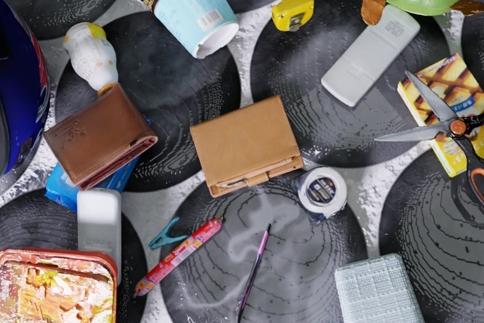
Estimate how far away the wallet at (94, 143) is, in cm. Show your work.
Edge pixels: (60, 165), (140, 111)
Real size parallel to the image plane ≈ 12.3 cm
Apparent size = √((140 - 60)² + (165 - 111)²) = 97 px
Focal length ≈ 590 px
Depth = focal length × real size / apparent size = 590 × 12.3 / 97 = 74.8 cm
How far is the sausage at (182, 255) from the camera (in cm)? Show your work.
Edge pixels: (133, 294), (221, 218)
Real size parallel to the image plane ≈ 15.1 cm
Apparent size = √((221 - 133)² + (294 - 218)²) = 116 px
Depth = focal length × real size / apparent size = 590 × 15.1 / 116 = 76.8 cm
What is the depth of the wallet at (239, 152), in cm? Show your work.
Edge pixels: (200, 163), (292, 130)
Real size parallel to the image plane ≈ 13.1 cm
Apparent size = √((292 - 200)² + (163 - 130)²) = 98 px
Depth = focal length × real size / apparent size = 590 × 13.1 / 98 = 78.9 cm
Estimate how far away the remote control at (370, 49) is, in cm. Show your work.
Edge pixels: (408, 13), (335, 97)
Real size parallel to the image plane ≈ 15.2 cm
Apparent size = √((408 - 335)² + (97 - 13)²) = 111 px
Depth = focal length × real size / apparent size = 590 × 15.2 / 111 = 80.8 cm
